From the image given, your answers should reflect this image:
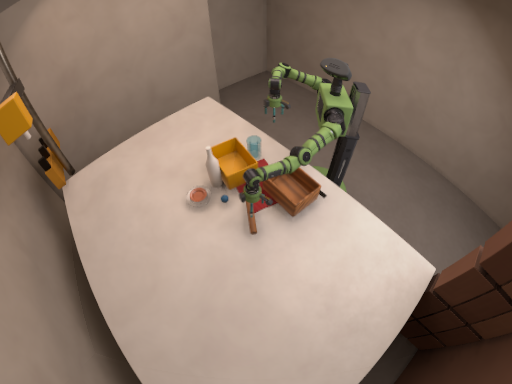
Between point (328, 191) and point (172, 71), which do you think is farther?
point (172, 71)

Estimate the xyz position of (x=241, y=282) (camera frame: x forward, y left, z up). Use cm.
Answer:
(106.0, 6.8, -42.4)

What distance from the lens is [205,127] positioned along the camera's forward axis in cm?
174.1

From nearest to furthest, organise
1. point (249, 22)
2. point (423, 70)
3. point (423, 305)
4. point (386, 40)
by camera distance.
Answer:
point (423, 305) < point (423, 70) < point (386, 40) < point (249, 22)

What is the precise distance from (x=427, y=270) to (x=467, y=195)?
2096mm

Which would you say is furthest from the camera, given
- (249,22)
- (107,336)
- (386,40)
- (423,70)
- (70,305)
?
(249,22)

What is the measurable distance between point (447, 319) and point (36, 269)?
2.540 meters

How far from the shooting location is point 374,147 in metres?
2.647

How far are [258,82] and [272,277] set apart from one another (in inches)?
131.21

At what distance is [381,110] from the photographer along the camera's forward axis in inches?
104.59

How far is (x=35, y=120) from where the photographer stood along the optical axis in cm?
110.4

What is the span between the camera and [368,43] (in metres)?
2.216

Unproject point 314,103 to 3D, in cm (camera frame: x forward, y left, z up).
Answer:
(319.8, -84.1, 127.3)

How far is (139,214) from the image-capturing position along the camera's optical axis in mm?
1292

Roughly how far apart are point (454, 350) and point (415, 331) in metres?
0.350

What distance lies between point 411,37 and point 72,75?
11.172ft

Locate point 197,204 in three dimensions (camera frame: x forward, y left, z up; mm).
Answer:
(1309, 328, -70)

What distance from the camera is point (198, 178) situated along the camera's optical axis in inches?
56.75

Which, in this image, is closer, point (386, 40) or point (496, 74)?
point (496, 74)

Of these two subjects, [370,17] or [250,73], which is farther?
[250,73]

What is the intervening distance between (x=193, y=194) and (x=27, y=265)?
4.012 feet

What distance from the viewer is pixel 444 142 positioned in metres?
2.146

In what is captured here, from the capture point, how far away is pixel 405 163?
2.489 m
